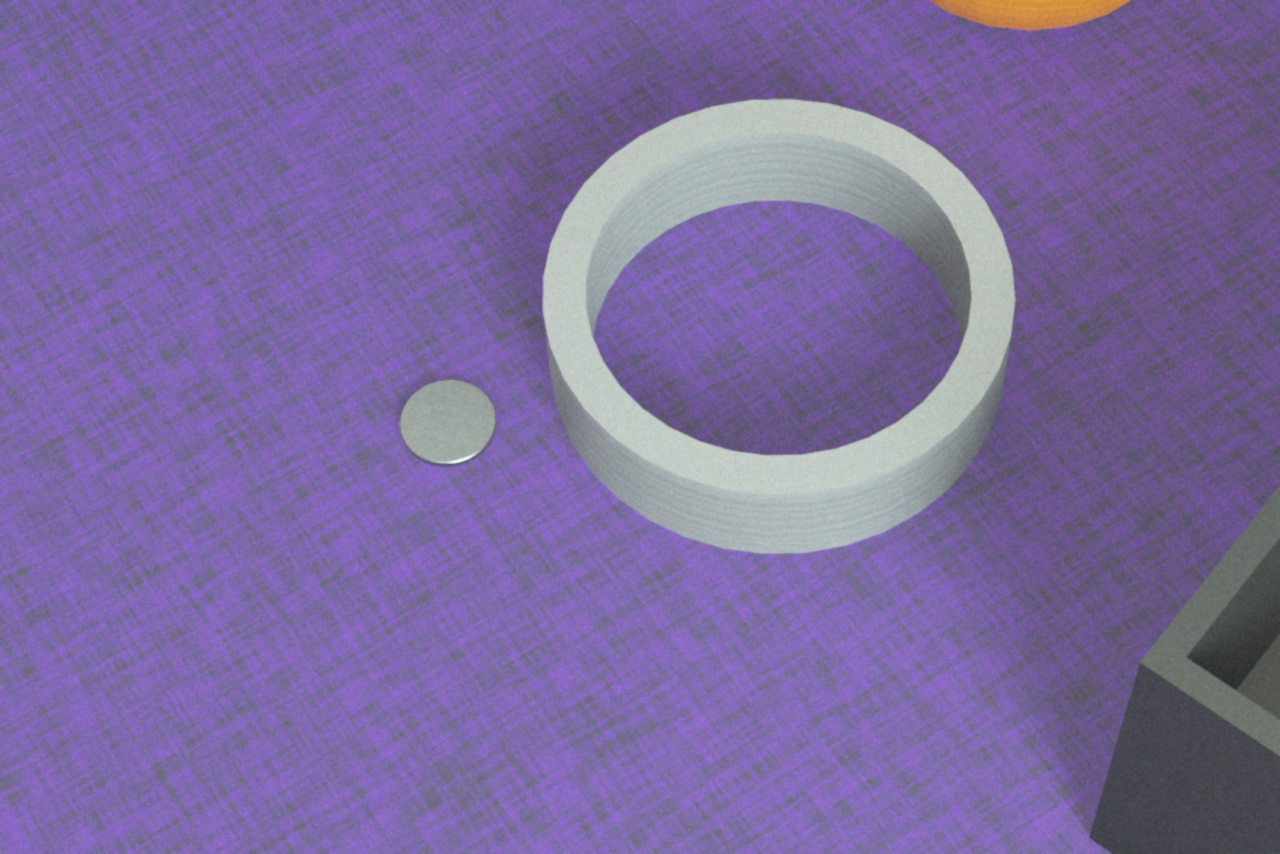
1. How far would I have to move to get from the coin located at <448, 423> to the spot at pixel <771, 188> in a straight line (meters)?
0.086 m
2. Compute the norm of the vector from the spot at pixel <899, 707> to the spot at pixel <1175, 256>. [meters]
0.119 m
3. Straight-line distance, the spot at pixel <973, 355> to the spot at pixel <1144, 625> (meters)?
0.061 m
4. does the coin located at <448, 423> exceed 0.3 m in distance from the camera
yes
